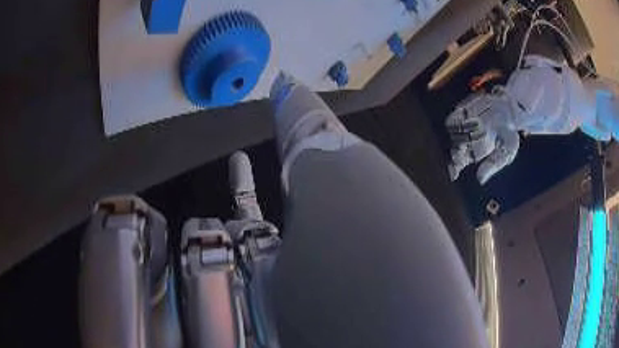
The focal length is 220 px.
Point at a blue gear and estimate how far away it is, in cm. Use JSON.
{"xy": [227, 54], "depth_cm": 11.1}
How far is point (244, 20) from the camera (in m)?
0.11
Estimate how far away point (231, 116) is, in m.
0.21
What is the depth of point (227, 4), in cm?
9.6
